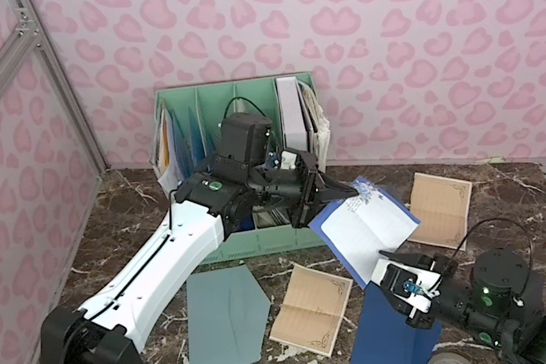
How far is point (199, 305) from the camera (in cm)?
97.9
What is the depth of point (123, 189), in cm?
119.2
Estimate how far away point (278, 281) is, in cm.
102.4
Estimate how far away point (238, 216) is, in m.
0.609
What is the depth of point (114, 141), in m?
1.220
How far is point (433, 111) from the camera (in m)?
1.164
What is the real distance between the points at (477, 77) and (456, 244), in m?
0.380
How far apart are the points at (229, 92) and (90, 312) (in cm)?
62.7
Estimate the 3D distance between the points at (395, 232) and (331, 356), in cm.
30.4
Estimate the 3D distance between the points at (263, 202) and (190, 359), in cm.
40.9
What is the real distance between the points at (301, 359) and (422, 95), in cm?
65.0
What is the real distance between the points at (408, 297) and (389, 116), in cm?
68.0
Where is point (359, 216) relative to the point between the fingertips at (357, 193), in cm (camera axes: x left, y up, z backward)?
-0.2, -3.4, 1.7
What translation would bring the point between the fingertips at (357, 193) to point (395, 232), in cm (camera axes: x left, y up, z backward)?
-6.0, -6.0, 0.0
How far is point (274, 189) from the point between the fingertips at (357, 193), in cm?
14.1
